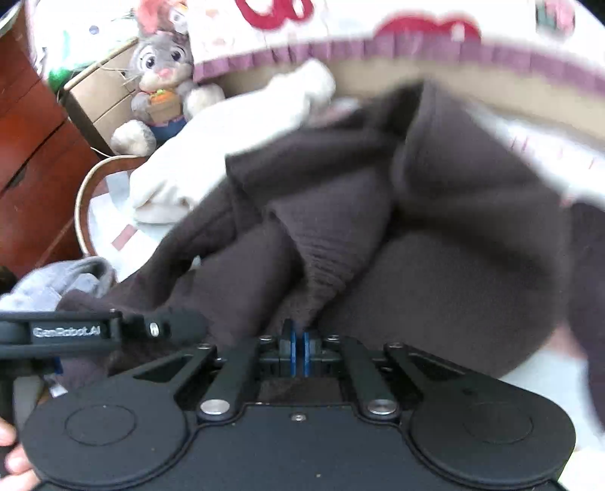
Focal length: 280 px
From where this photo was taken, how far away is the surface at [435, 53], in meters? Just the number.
0.319

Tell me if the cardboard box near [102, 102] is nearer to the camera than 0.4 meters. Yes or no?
No.

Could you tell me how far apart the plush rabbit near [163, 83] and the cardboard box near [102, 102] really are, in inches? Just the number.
10.1

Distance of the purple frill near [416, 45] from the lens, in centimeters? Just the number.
32.7

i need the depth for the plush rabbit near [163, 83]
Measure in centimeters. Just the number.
57.0

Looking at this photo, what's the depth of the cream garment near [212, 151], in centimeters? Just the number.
33.0

